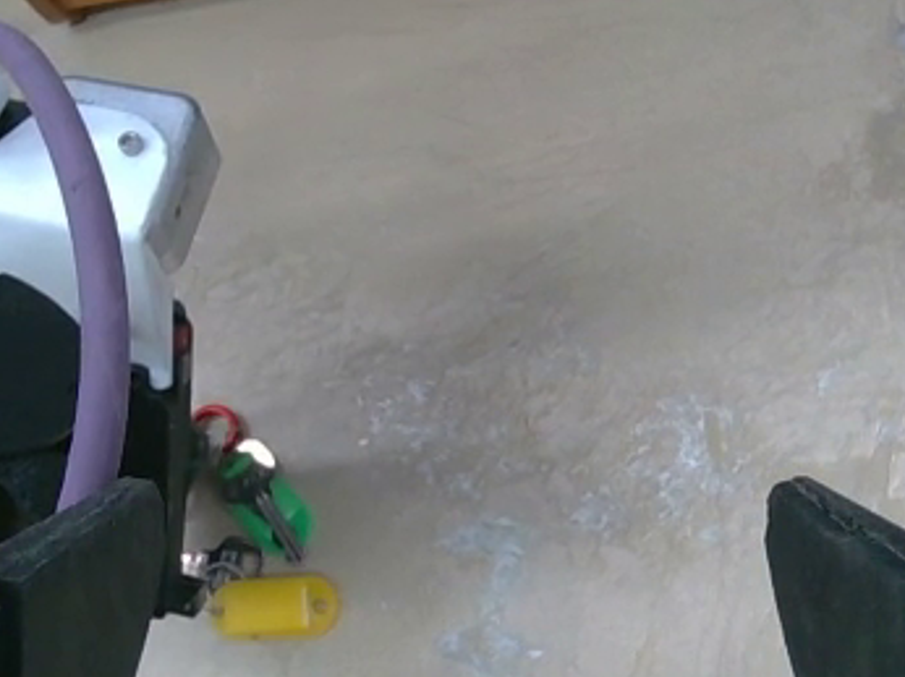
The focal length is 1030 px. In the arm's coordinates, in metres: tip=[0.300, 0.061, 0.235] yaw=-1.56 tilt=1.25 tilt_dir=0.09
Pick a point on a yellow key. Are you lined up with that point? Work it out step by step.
Yellow key: at (270, 607)
Going straight down, the gripper lands at: (614, 650)
Error right in the picture ~ -0.123 m
Error up in the picture ~ 0.017 m
Picture right, in the arm's axes = (cos(yaw), sin(yaw)) = (cos(-1.56), sin(-1.56)) = (0.011, -1.000)
Picture up, in the arm's axes = (-sin(yaw), cos(yaw)) = (1.000, 0.011)
Move = error right * picture right + error up * picture up = -0.123 * (0.011, -1.000) + 0.017 * (1.000, 0.011) = (0.016, 0.123) m
New position = tip + move = (0.300, 0.061) + (0.016, 0.123) = (0.316, 0.184) m
Length of the move = sqrt(0.016**2 + 0.123**2) = 0.124 m
Lined up (within 0.02 m)? 0.124 >= 0.02, so no
